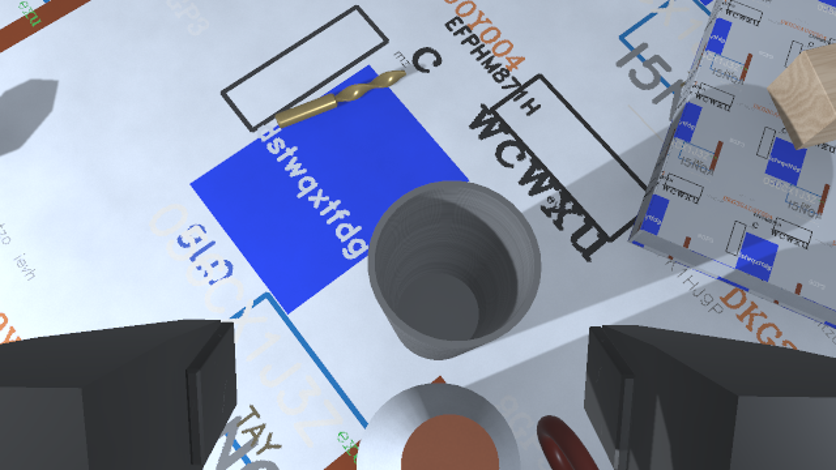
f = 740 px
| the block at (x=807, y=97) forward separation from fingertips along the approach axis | 28.4 centimeters |
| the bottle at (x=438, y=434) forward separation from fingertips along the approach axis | 7.9 centimeters |
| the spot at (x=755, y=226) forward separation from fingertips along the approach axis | 27.4 centimeters |
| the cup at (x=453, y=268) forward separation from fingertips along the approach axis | 26.3 centimeters |
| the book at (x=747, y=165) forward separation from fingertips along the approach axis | 29.3 centimeters |
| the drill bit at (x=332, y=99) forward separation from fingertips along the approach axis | 32.2 centimeters |
